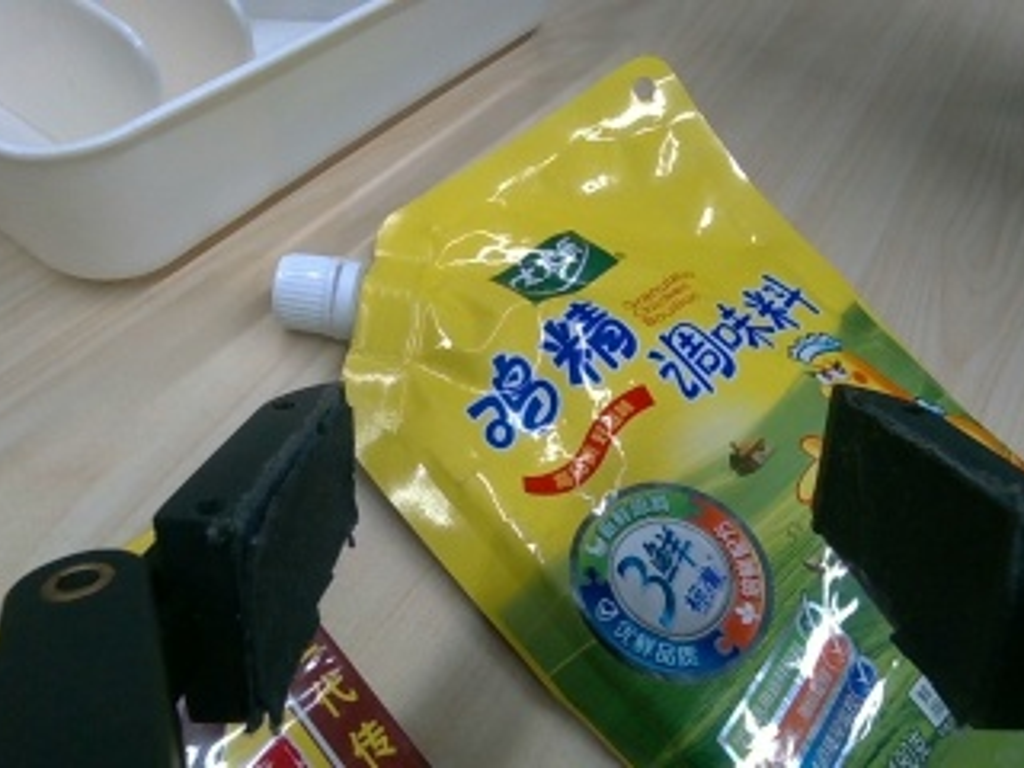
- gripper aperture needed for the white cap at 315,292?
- 0.021 m
